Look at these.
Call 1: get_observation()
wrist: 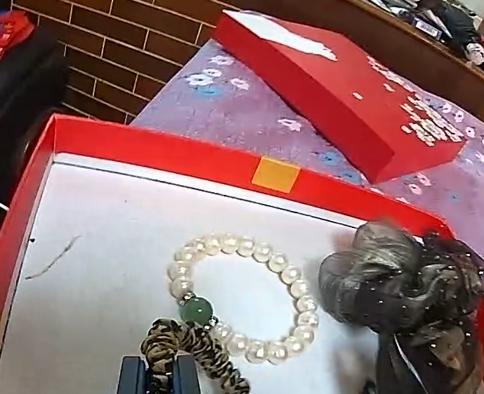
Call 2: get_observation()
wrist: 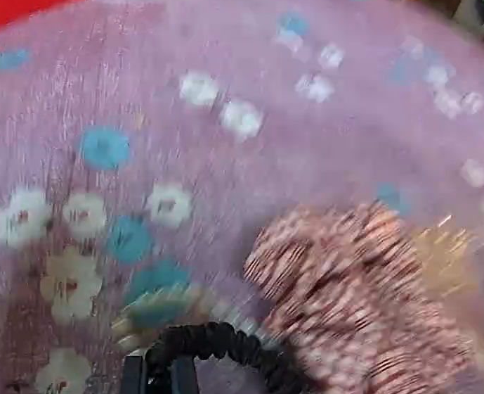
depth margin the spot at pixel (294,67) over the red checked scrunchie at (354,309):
15.2 cm.
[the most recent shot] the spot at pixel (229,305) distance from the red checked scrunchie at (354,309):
4.5 cm.
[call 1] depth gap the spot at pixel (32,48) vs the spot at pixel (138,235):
58.4 cm.
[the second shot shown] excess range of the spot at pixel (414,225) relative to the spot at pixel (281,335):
8.2 cm.
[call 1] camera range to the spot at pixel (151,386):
10.7 cm.
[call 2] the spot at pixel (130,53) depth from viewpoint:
24.7 cm.
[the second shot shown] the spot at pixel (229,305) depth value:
15.2 cm.
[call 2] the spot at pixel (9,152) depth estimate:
16.8 cm.
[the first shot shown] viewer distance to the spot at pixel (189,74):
37.6 cm.
